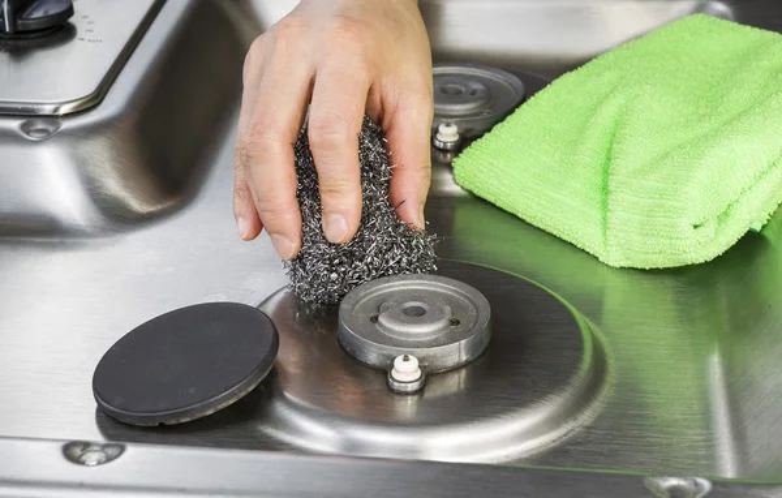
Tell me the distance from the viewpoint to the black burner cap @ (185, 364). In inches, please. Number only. 28.5
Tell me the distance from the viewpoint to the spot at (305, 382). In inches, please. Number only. 29.2
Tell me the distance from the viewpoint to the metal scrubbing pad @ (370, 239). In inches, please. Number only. 30.9
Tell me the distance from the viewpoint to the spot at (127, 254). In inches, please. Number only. 34.3
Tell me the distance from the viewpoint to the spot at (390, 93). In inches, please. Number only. 31.6
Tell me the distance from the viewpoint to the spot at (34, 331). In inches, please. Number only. 31.6
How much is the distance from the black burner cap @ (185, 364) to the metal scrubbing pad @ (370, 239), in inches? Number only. 4.5
